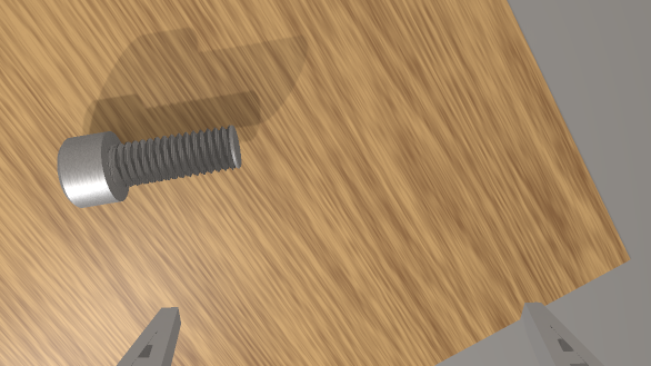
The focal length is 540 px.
L/R offset to the bolt near column 120, row 166 from the tips? Answer in a sentence.
The arm's lateral step to align the jaws with the bolt near column 120, row 166 is 90 mm left.

How much do the fingers need to go left or right to get in line with the point at column 104, row 124? Answer in a sentence.
The left/right displacement of the point at column 104, row 124 relative to the tool tip is 104 mm left.

Lateral offset direction of the point at column 432, row 340 relative to the TCP: left or right? Answer in a sentence.
The side of the gripper that the point at column 432, row 340 is on is the right.

If the end effector travels 72 mm straight along where it's pointed, does it stop short of the point at column 104, row 124? (Y/N)
Y

